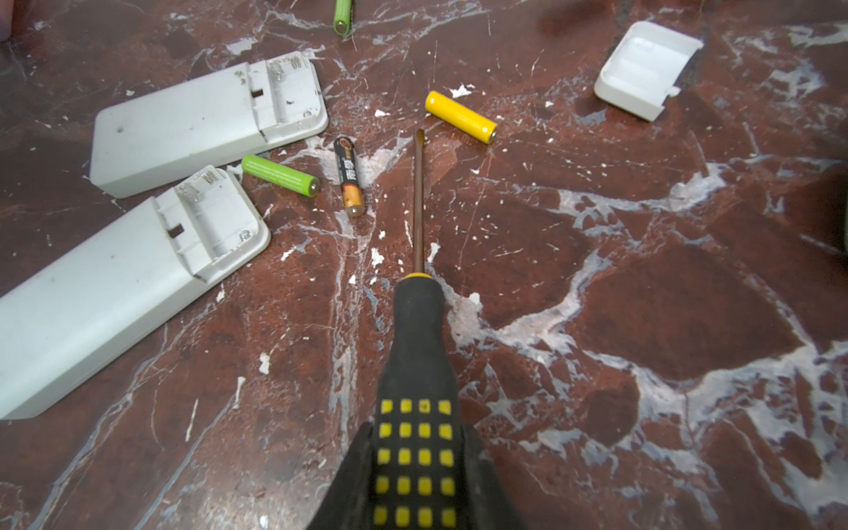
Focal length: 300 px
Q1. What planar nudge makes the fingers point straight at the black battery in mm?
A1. left by 31 millimeters and up by 55 millimeters

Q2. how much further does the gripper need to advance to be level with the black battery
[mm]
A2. 97 millimeters

